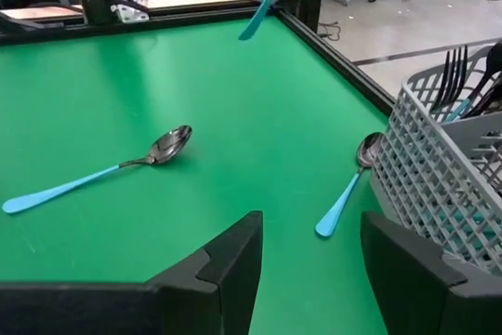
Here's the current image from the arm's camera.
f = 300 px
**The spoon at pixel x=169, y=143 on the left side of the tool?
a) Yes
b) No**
a

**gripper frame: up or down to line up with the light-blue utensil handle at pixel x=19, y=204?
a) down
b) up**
a

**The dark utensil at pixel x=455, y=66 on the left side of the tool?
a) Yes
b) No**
b

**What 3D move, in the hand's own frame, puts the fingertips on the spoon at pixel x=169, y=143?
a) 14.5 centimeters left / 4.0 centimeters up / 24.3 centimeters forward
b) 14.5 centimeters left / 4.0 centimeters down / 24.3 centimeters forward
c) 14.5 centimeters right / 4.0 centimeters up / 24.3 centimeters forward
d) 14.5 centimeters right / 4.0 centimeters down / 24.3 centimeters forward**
b

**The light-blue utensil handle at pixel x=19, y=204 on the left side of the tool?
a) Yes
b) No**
a

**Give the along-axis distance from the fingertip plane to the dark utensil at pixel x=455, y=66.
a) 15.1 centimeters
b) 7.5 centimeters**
a

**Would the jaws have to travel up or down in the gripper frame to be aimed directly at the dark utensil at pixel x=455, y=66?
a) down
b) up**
b

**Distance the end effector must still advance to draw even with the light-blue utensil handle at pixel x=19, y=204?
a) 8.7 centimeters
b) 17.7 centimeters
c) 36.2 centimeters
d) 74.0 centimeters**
b

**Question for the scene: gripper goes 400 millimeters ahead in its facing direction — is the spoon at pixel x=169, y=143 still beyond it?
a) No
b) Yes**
a

